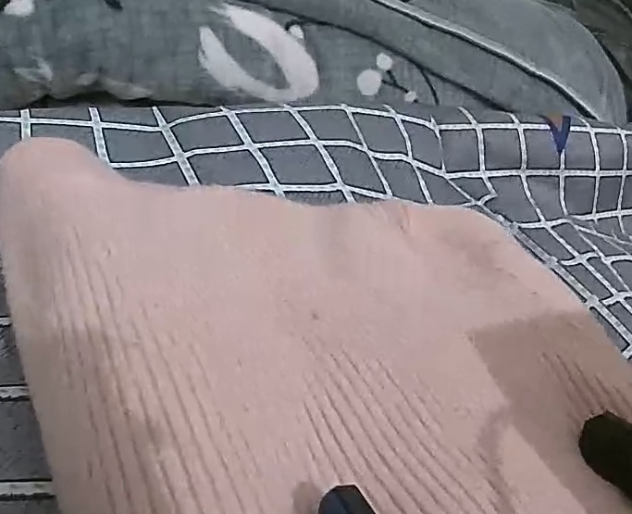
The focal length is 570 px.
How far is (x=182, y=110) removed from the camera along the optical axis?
1.148ft

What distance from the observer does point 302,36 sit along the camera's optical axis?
399 millimetres

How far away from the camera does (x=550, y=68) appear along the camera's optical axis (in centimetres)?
48.9

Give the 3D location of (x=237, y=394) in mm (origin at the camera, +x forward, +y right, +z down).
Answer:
(124, -17, 31)

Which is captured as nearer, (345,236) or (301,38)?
(345,236)

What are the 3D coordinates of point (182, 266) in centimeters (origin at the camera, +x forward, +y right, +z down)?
(16.5, -3.9, 0.3)

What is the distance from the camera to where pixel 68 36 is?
0.315 m

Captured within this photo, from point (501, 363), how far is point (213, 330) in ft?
0.296

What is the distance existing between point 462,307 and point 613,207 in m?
0.386

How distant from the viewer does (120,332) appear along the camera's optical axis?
0.132 metres

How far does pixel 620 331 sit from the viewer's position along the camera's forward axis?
0.299 metres

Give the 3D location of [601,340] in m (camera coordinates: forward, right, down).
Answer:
(0.195, 0.110, 0.025)

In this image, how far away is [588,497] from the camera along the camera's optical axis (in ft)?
0.440

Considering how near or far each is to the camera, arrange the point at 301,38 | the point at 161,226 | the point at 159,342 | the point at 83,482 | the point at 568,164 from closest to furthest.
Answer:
the point at 83,482 → the point at 159,342 → the point at 161,226 → the point at 301,38 → the point at 568,164

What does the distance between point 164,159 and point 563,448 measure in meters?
0.247

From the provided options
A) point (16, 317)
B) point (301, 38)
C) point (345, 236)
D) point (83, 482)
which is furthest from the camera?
point (301, 38)

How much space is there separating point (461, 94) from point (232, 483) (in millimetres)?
424

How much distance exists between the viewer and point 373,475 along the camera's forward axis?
119 millimetres

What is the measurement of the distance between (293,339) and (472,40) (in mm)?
392

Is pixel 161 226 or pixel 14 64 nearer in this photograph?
pixel 161 226

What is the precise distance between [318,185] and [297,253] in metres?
0.129

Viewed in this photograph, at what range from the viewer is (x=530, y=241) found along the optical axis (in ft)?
1.177

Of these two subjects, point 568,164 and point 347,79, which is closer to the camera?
point 347,79
